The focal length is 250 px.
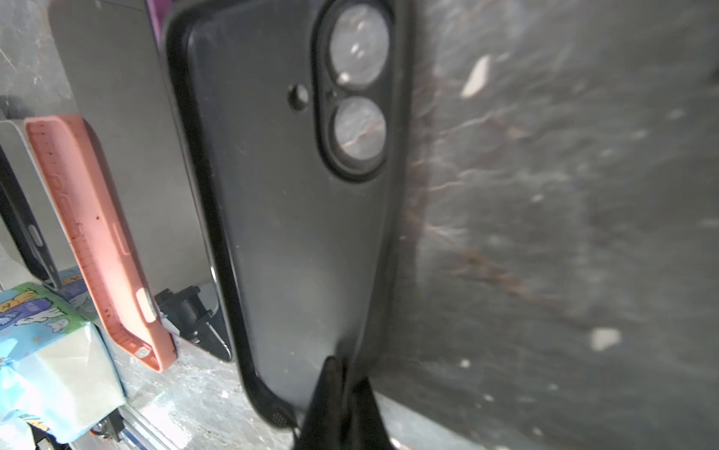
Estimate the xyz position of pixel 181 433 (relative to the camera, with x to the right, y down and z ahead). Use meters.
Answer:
(-0.145, 0.171, 0.222)

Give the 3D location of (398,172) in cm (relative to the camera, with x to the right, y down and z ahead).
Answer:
(1.3, -1.2, 6.4)

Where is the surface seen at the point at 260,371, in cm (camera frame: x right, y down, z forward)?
(-4.3, 6.8, 12.6)

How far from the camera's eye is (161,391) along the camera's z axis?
0.689 feet

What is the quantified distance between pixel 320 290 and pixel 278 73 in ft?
0.213

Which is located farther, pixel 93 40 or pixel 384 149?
pixel 93 40

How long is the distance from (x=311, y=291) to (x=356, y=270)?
0.022 m

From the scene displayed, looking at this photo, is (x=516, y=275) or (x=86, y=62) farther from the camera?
(x=86, y=62)

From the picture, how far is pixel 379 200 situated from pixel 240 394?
0.145 metres

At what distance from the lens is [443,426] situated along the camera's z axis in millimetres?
87

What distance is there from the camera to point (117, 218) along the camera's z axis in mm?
144

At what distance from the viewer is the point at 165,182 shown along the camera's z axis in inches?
4.43

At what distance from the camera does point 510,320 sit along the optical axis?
66 mm

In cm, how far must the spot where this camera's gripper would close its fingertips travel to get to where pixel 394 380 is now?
1.8

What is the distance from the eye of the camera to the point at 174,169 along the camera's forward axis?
10.7cm

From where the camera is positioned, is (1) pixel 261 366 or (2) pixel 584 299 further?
(1) pixel 261 366

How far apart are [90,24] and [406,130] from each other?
14.3cm

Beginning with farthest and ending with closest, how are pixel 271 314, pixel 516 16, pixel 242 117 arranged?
pixel 271 314
pixel 242 117
pixel 516 16

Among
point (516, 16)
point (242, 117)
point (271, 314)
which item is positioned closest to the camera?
point (516, 16)

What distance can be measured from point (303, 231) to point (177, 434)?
10.42 inches

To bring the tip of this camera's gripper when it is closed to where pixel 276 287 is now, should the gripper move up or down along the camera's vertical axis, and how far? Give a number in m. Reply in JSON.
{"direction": "up", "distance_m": 0.028}

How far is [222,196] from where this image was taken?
0.097m

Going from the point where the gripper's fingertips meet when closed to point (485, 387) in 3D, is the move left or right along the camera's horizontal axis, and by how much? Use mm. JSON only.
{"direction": "right", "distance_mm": 41}

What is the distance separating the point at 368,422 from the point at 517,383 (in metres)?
0.043

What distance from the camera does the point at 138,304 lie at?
0.159 meters

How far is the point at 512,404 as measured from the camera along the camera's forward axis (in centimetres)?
7.3

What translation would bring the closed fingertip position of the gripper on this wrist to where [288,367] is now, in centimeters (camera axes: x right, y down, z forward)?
(-2.7, 0.9, 1.8)
